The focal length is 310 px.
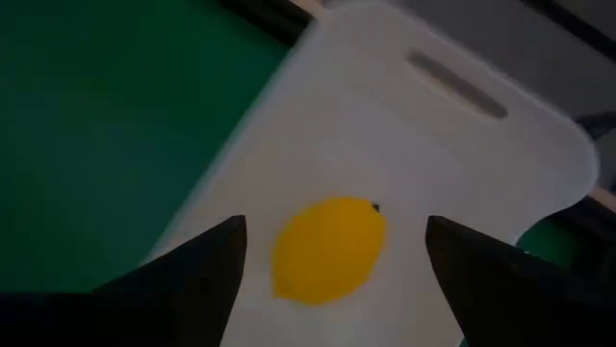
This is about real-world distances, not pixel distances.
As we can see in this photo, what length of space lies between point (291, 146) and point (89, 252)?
145 mm

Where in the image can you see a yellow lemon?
(328,247)

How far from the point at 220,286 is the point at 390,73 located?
5.51 inches

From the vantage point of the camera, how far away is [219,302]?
0.083 m

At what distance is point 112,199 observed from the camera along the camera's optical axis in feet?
0.661

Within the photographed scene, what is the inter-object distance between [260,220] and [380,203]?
80mm

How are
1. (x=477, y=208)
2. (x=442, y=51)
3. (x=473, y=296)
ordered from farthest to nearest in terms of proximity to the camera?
(x=477, y=208) > (x=442, y=51) > (x=473, y=296)

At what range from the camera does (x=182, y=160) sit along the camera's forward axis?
0.677 ft

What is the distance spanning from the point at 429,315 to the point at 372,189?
0.089 meters

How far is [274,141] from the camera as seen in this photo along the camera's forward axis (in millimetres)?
210

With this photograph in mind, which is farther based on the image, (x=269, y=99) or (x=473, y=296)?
(x=269, y=99)

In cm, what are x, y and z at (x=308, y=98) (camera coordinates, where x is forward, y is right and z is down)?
(21.1, -0.2, -5.2)

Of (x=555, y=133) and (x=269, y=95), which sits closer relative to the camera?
(x=555, y=133)

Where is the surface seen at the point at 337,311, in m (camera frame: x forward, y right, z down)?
(0.200, 0.017, 0.087)

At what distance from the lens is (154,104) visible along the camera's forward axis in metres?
0.209

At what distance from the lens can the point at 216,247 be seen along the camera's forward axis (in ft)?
0.261

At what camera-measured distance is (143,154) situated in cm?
20.6

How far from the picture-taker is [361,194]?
20.9cm
